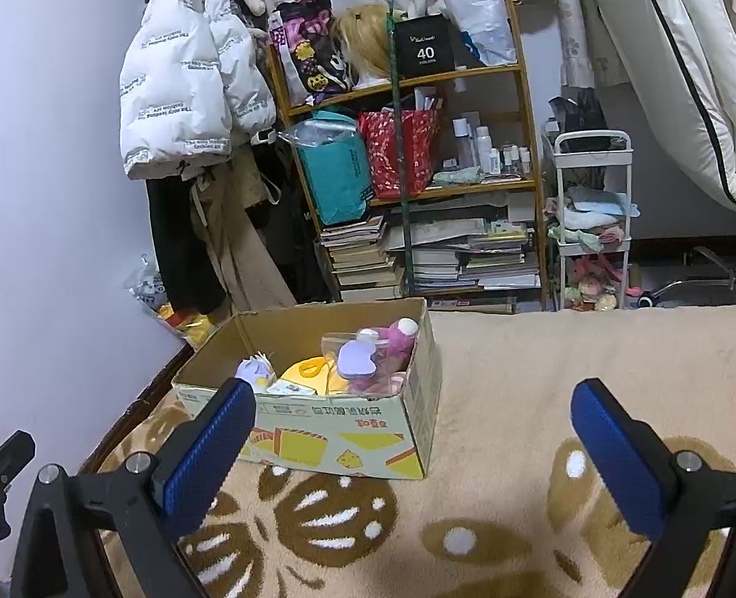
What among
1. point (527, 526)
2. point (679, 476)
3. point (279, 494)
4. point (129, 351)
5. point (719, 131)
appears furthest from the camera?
point (129, 351)

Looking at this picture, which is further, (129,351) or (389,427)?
(129,351)

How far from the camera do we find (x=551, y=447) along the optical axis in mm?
302

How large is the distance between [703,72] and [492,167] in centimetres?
67.4

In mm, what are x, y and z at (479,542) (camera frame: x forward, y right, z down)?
(251, 84, 202)

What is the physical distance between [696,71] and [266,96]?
102.6 centimetres

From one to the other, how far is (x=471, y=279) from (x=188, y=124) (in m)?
0.911

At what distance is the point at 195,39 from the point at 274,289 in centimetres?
80.5

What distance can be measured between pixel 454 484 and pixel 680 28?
77.0 cm

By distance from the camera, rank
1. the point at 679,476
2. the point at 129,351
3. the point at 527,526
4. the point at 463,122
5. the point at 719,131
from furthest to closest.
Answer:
the point at 129,351 > the point at 463,122 > the point at 719,131 > the point at 527,526 > the point at 679,476

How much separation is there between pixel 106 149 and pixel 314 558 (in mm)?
1322

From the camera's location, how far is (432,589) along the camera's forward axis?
0.228m

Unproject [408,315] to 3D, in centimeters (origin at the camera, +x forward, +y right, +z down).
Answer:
(38.5, 4.1, 1.7)

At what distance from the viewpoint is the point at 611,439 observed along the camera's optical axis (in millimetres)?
74

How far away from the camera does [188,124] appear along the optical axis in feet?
2.388

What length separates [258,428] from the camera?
32.7 cm

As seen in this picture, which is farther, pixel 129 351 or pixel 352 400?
pixel 129 351

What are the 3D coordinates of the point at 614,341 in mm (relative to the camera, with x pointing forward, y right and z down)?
(384, 296, 56)

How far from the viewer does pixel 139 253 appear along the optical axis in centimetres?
114.4

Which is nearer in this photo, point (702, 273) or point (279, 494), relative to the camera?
point (279, 494)

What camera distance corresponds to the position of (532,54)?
0.921 meters

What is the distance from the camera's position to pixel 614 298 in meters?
0.926

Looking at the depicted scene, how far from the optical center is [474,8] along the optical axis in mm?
721
